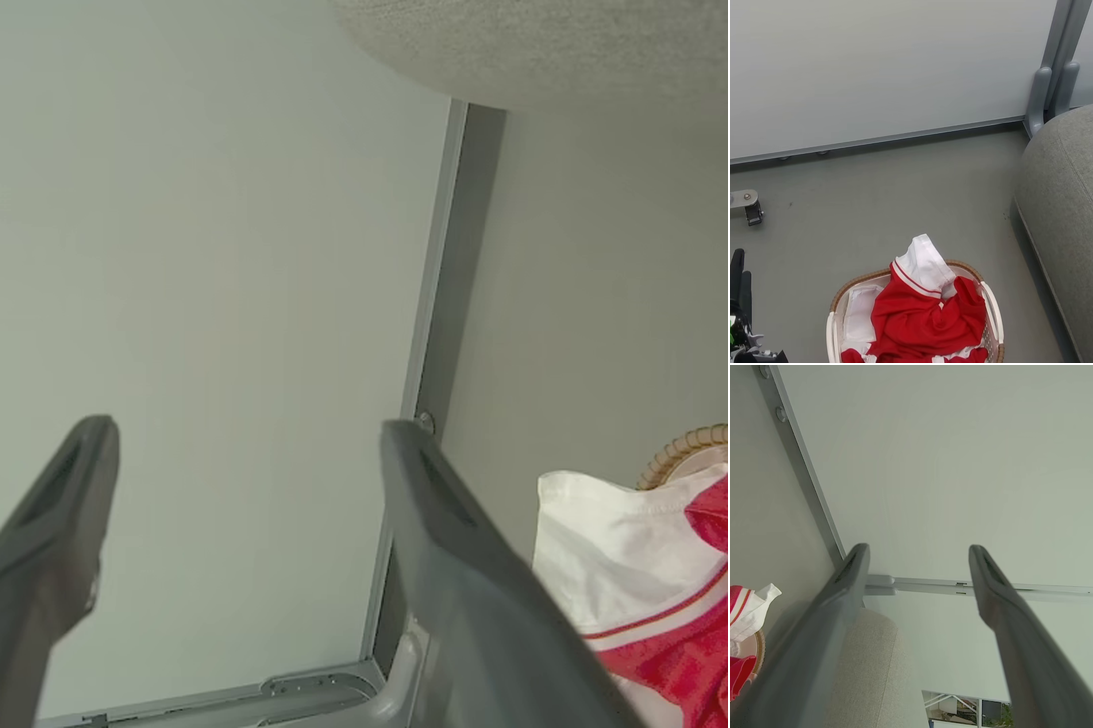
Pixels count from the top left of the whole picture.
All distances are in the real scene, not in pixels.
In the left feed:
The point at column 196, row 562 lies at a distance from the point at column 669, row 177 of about 66.1 cm.
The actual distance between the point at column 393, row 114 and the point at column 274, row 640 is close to 72.1 cm.
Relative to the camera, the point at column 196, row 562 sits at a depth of 83.7 cm.
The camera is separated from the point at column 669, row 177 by 58.8 cm.
